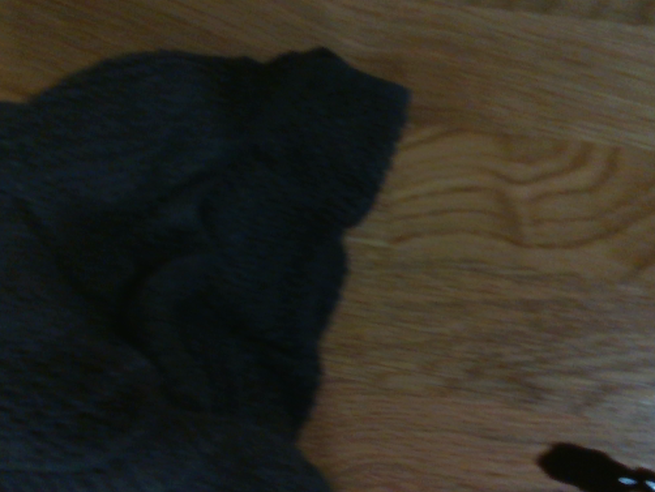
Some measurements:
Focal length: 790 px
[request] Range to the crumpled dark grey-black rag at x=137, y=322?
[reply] 10.5 inches
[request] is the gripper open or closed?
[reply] I can't tell, since only a dark tip that may be part of it shows in the bottom right corner.
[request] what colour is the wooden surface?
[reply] It's a light, warm brown.
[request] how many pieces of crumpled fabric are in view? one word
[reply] One
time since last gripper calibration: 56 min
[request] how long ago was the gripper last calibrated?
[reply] 56 minutes ago
